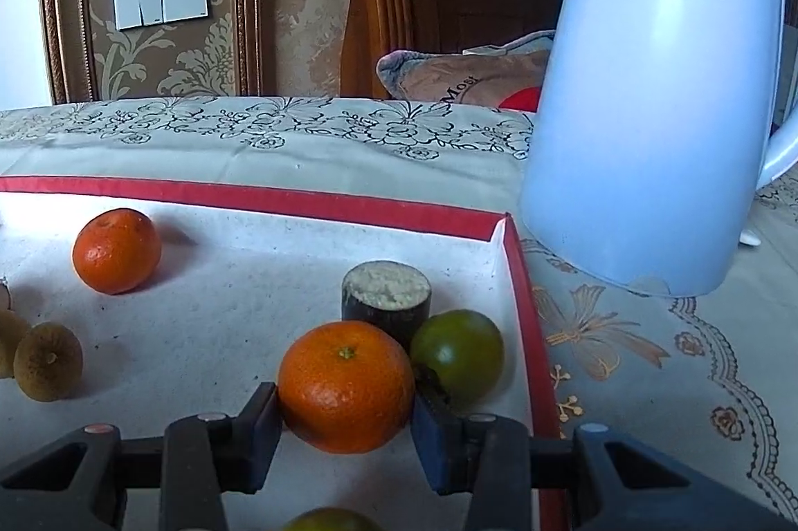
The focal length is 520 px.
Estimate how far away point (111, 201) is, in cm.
26.7
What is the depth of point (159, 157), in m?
0.379
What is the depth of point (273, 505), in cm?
14.8
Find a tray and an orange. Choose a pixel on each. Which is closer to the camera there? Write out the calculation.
Tray: at (255, 263), depth ≈ 25.4 cm
Orange: at (347, 382), depth ≈ 13.0 cm
Compare the depths: 13.0 < 25.4
Closer: orange
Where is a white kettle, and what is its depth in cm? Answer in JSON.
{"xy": [655, 151], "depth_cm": 22.1}
